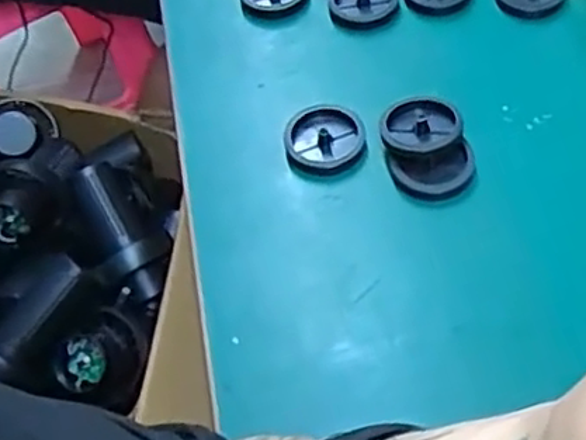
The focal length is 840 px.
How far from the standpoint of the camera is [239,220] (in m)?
0.538

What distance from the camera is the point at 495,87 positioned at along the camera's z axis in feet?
1.872

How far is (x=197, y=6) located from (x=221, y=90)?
92mm

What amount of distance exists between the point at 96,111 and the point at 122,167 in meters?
0.126

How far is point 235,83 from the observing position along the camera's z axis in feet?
1.973

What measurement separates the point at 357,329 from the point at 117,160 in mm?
613

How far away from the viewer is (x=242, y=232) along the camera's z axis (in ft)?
1.742

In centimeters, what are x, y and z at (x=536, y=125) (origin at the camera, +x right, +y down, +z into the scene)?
(16.3, -6.3, 54.9)

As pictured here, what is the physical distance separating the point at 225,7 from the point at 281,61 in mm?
73

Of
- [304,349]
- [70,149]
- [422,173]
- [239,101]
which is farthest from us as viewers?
[70,149]

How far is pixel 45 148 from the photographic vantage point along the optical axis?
98.9 cm

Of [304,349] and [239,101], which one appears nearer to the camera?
[304,349]

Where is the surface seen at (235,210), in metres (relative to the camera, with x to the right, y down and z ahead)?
(-0.036, -0.007, 0.543)

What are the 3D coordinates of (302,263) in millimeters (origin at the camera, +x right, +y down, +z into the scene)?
(7, 26, 510)

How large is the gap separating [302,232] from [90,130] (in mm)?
639

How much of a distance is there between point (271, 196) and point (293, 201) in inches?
0.58

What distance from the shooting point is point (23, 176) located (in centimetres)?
90.6

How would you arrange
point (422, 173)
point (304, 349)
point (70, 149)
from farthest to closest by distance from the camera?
1. point (70, 149)
2. point (422, 173)
3. point (304, 349)

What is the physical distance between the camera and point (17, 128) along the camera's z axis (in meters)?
1.039

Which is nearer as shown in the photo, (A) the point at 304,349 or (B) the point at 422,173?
(A) the point at 304,349

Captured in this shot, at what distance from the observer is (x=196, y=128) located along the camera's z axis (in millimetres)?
589

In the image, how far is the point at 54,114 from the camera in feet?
3.623
